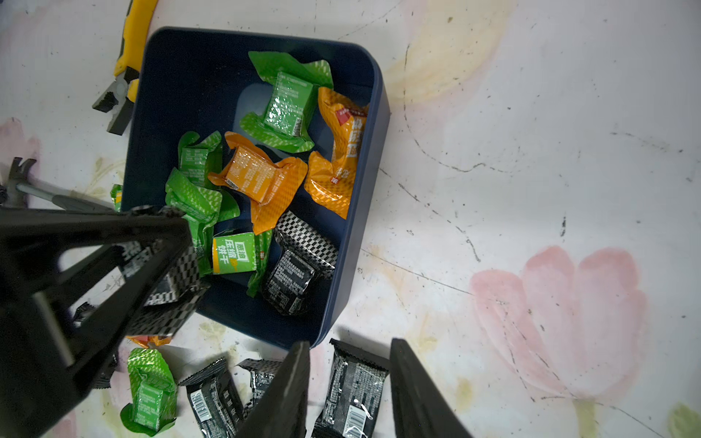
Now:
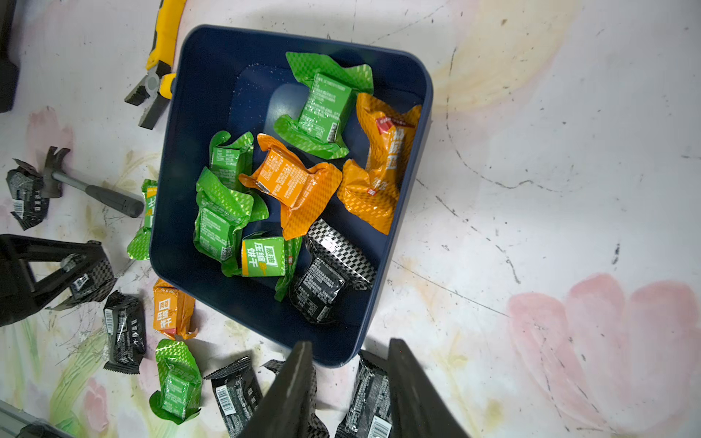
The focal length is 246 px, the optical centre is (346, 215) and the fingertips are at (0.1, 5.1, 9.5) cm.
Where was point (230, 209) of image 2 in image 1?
[199, 207]
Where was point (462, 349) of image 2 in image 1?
[431, 330]
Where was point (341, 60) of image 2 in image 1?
[300, 57]
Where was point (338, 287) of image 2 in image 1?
[309, 278]
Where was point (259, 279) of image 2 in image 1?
[230, 276]
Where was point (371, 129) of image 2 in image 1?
[333, 121]
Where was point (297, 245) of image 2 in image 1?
[268, 240]
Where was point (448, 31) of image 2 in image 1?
[401, 30]
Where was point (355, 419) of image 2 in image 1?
[331, 411]
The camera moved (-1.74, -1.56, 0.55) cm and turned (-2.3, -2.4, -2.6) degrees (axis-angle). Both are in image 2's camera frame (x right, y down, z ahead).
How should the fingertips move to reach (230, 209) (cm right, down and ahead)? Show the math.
In image 1: (199, 207)
Lens distortion: small
Without the rotation = (199, 207) rotated by (2.3, 2.4, 2.6) degrees = (213, 191)
Disparity in y = 191 - 209 = -18 px
Pixels from centre = 191 - 215 = -24 px
Depth = (focal length * move down - pixels from centre * move ahead) / disparity = (246 * (-1.56) - (-24) * 0.55) / (-18) = (-383.76 - (-13.2)) / (-18) = -370.56 / (-18) = 20.6 cm
Right of the camera = (x - centre x) * depth / focal length = (230 - 346) * 20.6 / 246 = -9.7 cm
Down from the camera = (y - centre y) * depth / focal length = (209 - 215) * 20.6 / 246 = -0.5 cm
From the fingertips = (right, down, depth) - fingertips = (-9.7, -0.5, 20.6) - (0.1, 5.1, 9.5) = (-9.8, -5.6, 11.1) cm
Would the fingertips close on that exact spot? no
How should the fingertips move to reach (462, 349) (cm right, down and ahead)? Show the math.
In image 1: (431, 330)
Lens distortion: small
Without the rotation = (431, 330) rotated by (2.3, 2.4, 2.6) degrees = (436, 324)
Disparity in x = 436 - 462 = -26 px
Pixels from centre = 436 - 346 = 90 px
Depth = (focal length * move right - pixels from centre * move ahead) / disparity = (246 * (-1.74) - 90 * 0.55) / (-26) = (-428.04 - 49.5) / (-26) = -477.54 / (-26) = 18.4 cm
Right of the camera ~ 8.7 cm
Down from the camera ~ 9.4 cm
From the fingertips = (right, down, depth) - fingertips = (8.7, 9.4, 18.4) - (0.1, 5.1, 9.5) = (8.6, 4.3, 8.9) cm
Would the fingertips close on that exact spot? no
